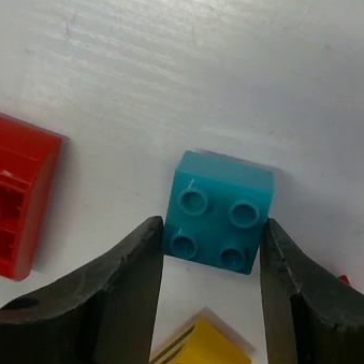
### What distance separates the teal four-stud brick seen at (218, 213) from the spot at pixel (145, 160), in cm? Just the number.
4.1

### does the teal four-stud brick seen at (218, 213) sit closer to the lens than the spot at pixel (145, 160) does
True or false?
True

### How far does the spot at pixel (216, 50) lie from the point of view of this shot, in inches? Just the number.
5.8

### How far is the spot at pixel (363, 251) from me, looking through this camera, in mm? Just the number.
163

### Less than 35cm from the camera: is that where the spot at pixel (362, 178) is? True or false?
True

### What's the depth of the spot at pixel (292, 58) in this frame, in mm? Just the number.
144

